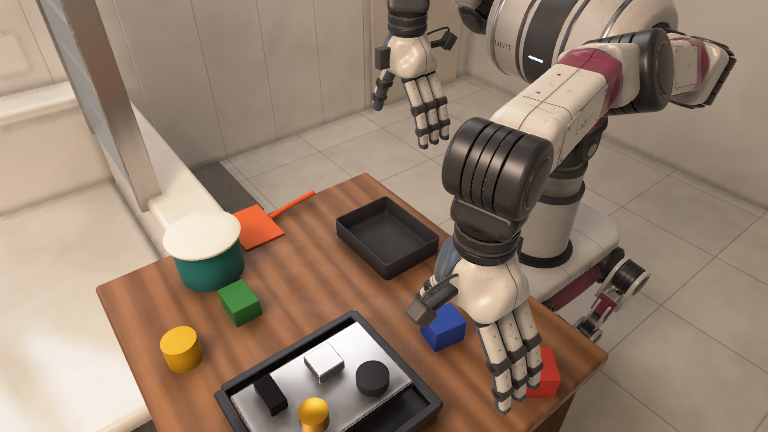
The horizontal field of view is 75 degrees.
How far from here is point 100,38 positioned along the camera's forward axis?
1193 mm

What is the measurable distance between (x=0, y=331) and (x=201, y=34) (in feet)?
4.904

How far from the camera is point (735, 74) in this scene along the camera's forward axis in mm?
2320

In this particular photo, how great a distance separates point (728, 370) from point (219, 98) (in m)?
2.497

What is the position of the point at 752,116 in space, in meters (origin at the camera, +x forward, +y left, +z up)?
(2.331, -1.716, 0.463)

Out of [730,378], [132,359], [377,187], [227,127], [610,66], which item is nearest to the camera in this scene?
[610,66]

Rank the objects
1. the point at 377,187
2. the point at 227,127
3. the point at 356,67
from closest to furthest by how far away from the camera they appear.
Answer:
1. the point at 377,187
2. the point at 227,127
3. the point at 356,67

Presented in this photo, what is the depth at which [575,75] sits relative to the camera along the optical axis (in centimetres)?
48.7

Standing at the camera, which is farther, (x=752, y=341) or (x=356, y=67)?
(x=356, y=67)

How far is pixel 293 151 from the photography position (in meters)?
2.862

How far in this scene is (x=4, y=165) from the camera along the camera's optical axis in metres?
1.999

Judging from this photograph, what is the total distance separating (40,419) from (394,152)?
2008 mm

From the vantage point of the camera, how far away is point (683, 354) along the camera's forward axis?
1.791 meters

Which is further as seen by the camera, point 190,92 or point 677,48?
point 190,92

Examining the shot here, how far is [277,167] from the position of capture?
273.3 centimetres

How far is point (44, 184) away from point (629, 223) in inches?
102.99

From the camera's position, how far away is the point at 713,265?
214.2cm

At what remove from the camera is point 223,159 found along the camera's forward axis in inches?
109.75

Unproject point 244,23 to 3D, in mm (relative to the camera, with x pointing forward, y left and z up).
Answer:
(2477, 690, 952)

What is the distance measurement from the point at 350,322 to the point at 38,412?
112.6 cm

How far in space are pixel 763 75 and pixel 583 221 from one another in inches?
57.93

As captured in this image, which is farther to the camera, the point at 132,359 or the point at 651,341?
the point at 651,341

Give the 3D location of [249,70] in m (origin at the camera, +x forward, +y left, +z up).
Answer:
(2.618, 0.703, 0.761)
